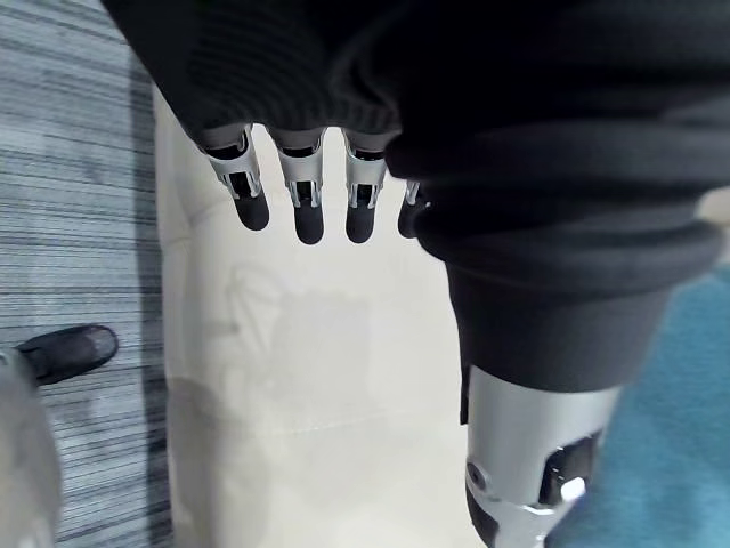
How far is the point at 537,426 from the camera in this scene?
0.209 ft

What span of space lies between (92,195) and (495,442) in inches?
26.52

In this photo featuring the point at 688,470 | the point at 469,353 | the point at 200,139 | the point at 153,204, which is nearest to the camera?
the point at 469,353

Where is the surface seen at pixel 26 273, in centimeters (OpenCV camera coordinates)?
(-48.9, -1.6, 48.4)

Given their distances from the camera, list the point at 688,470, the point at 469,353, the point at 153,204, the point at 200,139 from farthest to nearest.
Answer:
the point at 153,204, the point at 688,470, the point at 200,139, the point at 469,353

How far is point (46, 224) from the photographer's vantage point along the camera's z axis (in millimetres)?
501

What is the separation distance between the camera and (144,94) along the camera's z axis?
57.9cm

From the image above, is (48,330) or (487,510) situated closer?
(487,510)

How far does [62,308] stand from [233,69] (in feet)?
2.035

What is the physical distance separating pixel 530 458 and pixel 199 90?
0.334 ft

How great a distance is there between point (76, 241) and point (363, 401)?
1.730 feet

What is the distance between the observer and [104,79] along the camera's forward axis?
54.9cm

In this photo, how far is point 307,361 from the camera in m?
0.254

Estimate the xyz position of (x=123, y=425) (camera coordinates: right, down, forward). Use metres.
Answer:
(-0.389, 0.219, 0.538)

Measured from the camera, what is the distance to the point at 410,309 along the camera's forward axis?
30.9 cm

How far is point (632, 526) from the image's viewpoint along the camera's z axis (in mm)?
415

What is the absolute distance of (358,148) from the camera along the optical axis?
124 millimetres

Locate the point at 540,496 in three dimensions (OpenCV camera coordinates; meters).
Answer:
(0.034, 0.043, 0.070)

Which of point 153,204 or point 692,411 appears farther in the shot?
point 153,204

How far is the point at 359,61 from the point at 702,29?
4.2cm

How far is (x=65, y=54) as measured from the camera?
1.719 ft

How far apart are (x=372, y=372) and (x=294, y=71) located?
24.4 cm

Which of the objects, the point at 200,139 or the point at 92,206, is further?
the point at 92,206
